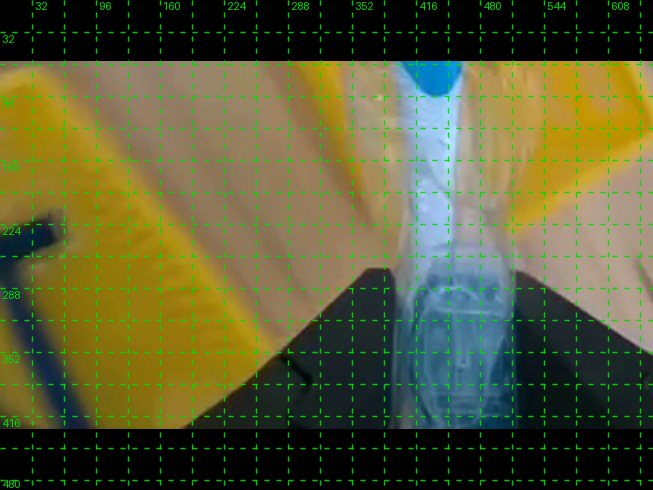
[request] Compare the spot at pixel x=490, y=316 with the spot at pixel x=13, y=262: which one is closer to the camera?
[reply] The spot at pixel x=490, y=316
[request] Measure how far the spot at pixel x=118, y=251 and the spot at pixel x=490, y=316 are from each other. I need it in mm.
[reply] About 176 mm
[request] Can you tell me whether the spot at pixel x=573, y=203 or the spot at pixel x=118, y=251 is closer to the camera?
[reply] The spot at pixel x=118, y=251
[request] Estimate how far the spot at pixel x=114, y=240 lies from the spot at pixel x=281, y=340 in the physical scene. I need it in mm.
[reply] About 70 mm
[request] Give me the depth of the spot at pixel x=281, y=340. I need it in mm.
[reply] About 267 mm
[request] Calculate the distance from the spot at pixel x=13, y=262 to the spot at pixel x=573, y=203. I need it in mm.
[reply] About 221 mm
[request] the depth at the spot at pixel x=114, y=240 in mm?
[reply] About 242 mm
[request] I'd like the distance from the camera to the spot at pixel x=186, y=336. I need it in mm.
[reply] About 253 mm
